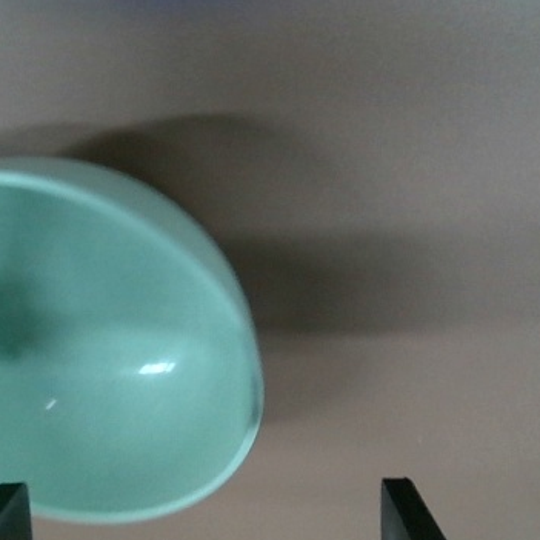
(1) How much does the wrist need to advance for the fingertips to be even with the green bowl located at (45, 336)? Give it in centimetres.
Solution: 7.2 centimetres.
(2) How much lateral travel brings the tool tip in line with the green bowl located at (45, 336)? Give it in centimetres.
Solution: Left by 6.7 centimetres.
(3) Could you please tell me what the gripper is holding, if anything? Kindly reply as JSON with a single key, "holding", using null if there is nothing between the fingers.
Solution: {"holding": null}
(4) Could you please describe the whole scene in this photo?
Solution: A glossy, pale green bowl sits at the left, partly cut off by the edge of the photo, on a plain greyish-beige surface. Soft shadows spread from it to the right, and two dark gripper fingertips show along the bottom edge.
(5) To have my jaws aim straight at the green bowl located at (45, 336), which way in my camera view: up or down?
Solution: Up.
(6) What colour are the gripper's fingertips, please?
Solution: Black or dark grey
